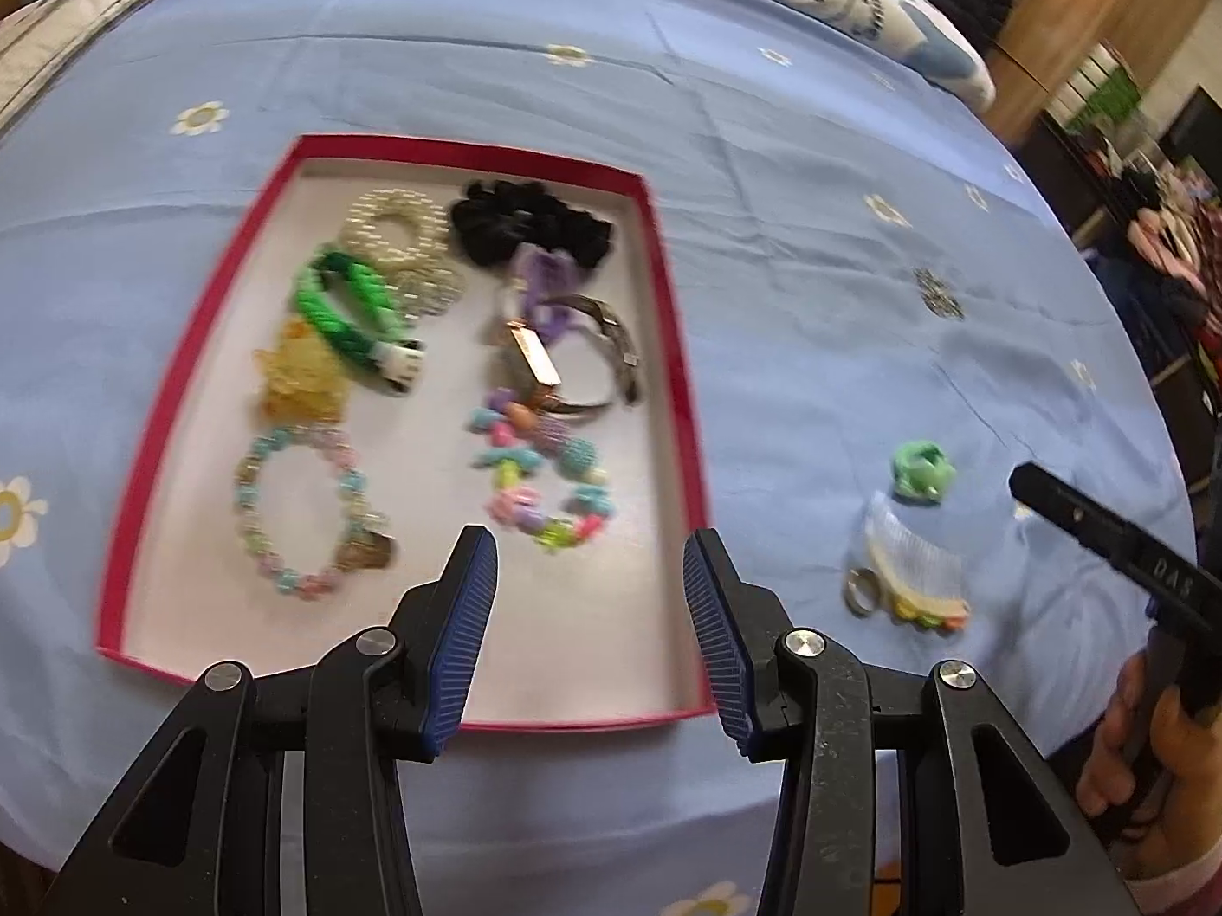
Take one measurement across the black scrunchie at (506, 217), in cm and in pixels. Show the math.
Physical span ≈ 8.6 cm
Edges: (450, 222), (612, 227)
Span in pixels = √((612 − 450)² + (227 − 222)²) = 162 px
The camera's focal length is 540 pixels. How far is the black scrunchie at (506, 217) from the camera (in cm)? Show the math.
Depth = focal length × physical span / span in pixels = 540 × 8.6 / 162 = 28.7 cm
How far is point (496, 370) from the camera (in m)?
0.237
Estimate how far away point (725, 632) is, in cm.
8.6
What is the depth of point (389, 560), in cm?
18.0
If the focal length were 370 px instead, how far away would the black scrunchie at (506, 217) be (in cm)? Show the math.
Depth = focal length × physical span / span in pixels = 370 × 8.6 / 162 = 19.6 cm
